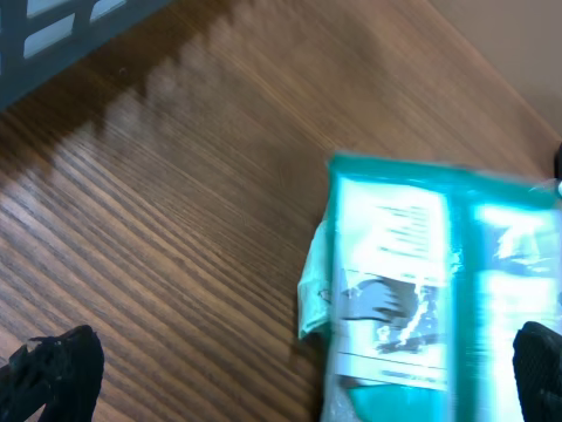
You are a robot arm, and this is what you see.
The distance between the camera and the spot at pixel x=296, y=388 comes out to 20.3 centimetres.
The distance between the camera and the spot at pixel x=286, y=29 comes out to 33.0 centimetres.
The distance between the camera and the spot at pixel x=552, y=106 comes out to 54.1 centimetres.
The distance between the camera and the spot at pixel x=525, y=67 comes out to 52.4 centimetres.
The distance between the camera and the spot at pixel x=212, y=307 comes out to 20.1 centimetres.
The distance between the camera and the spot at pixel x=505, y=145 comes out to 44.3 centimetres.
